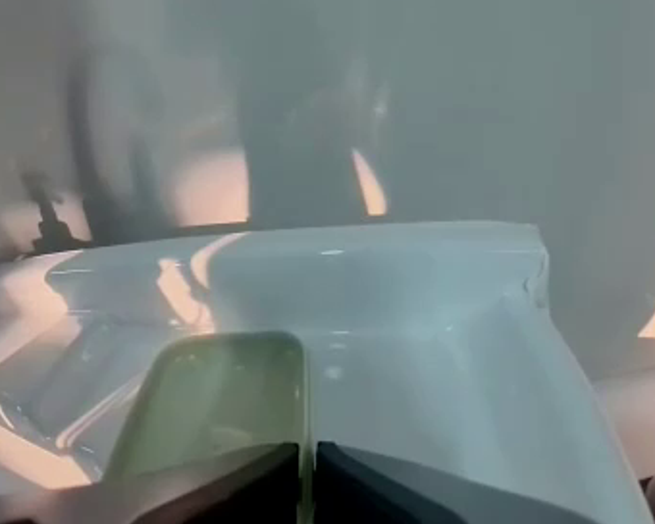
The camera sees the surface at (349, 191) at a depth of 28 centimetres.
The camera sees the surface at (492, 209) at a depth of 28 centimetres.
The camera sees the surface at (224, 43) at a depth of 22 centimetres.
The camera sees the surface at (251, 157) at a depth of 27 centimetres.
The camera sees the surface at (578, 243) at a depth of 28 centimetres.
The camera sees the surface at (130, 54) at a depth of 23 centimetres.
